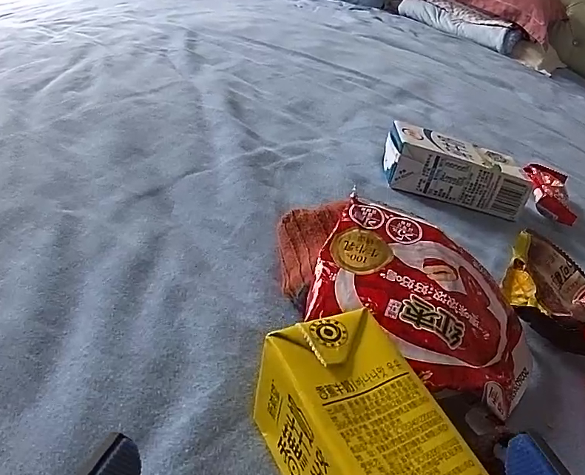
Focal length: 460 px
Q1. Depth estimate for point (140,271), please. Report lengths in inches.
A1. Somewhere near 8.8 inches.

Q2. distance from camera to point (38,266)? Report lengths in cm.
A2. It's roughly 21.4 centimeters from the lens.

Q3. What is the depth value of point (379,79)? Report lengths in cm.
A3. The camera is 60.7 centimeters from point (379,79).

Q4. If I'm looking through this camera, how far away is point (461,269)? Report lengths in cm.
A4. Looks like 19.8 centimeters.

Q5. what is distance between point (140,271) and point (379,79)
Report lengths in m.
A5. It comes to 0.493 meters.

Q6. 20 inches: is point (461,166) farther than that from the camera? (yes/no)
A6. no

